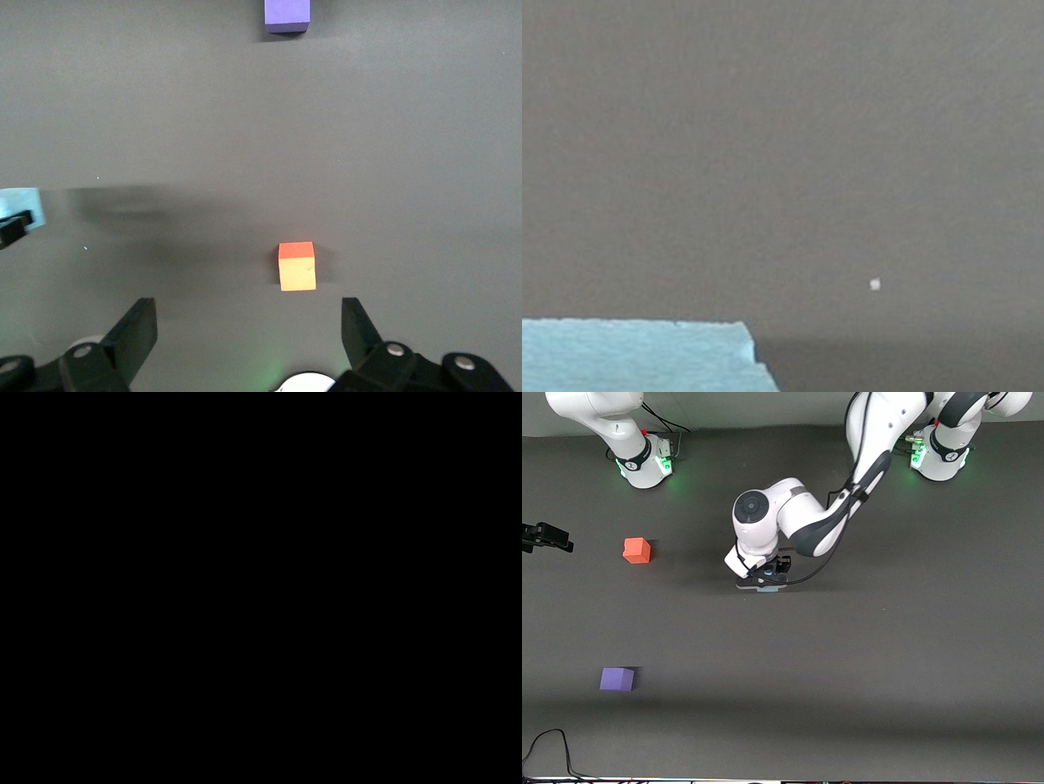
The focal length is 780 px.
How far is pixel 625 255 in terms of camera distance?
0.790ft

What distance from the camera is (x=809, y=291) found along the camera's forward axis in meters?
0.251

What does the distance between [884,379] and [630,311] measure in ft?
0.281

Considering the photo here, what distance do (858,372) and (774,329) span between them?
3.1cm

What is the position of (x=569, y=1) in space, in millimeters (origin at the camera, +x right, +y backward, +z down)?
(-65, -234, -59)

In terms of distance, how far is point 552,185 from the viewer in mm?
236

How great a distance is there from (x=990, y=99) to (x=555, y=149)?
0.445 feet

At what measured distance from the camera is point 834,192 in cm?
25.0

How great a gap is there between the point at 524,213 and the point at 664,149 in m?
0.048

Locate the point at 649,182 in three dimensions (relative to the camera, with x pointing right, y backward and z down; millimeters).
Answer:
(-42, -241, -4)

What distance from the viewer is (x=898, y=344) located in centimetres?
25.6

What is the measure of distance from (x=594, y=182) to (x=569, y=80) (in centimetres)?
3.2

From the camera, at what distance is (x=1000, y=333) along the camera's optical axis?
26.2 centimetres

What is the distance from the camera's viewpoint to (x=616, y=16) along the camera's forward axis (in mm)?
237

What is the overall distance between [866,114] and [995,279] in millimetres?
67

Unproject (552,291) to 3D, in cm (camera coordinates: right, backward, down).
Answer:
(-7.3, -23.8, 3.0)

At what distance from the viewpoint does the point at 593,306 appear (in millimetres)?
240

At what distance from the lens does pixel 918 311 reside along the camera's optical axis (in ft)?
0.843
